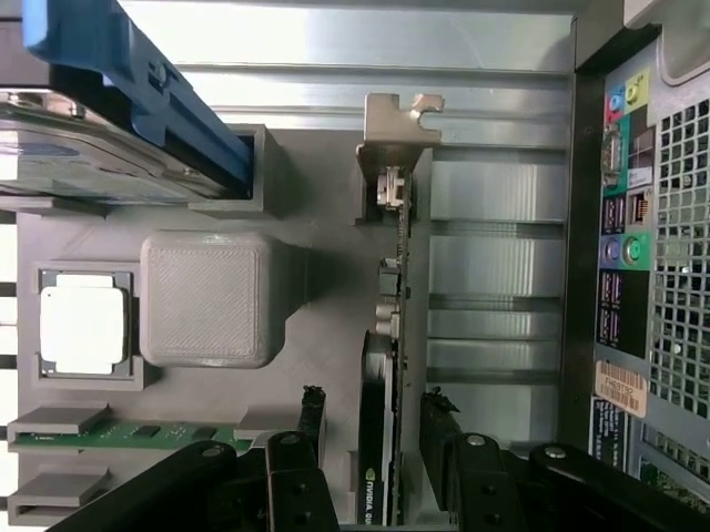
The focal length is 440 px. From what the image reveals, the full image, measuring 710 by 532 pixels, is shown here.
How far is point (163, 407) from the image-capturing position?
23.2 centimetres

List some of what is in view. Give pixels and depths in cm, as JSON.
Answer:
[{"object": "dark cooler", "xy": [381, 367], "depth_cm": 15.7}, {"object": "grey block", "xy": [205, 297], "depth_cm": 8.8}, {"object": "silver end bracket", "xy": [397, 122], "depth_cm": 10.7}]

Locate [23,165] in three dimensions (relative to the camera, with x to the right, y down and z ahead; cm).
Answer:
(-10.1, -3.2, 13.3)

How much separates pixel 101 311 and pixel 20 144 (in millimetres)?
125

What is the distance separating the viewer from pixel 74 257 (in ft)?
0.747

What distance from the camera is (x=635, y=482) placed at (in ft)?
0.284

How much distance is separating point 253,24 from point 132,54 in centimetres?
16.9

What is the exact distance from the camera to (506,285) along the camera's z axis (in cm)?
23.5

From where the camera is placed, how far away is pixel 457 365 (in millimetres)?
237

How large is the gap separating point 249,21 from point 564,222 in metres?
0.197

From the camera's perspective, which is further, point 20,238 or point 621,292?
point 20,238

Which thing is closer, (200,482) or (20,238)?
(200,482)

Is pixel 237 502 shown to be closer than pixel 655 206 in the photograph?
Yes

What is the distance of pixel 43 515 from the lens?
211mm

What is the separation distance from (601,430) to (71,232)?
292 mm

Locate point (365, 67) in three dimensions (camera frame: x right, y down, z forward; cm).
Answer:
(0.6, -10.9, 23.2)

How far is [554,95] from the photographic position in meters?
0.231

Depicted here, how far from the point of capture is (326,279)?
229 millimetres
